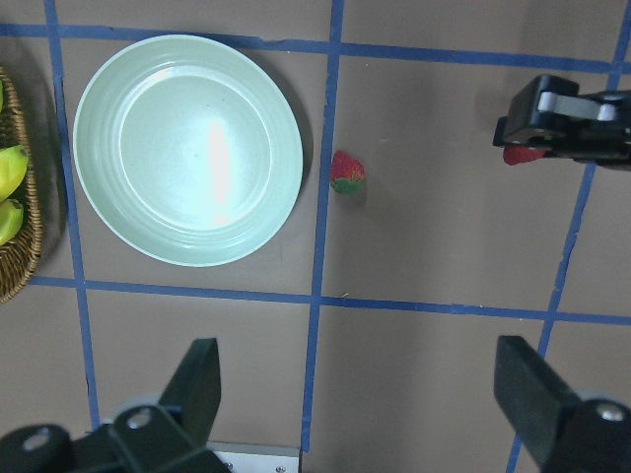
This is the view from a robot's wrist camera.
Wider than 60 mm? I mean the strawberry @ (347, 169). Nope
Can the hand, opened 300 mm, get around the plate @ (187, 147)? Yep
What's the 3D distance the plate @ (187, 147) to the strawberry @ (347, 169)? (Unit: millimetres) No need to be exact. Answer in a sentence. The straight-line distance between the plate @ (187, 147) and the strawberry @ (347, 169) is 144 mm.
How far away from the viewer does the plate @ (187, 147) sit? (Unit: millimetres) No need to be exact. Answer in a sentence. From the viewpoint of this photo, the plate @ (187, 147) is 410 mm away.
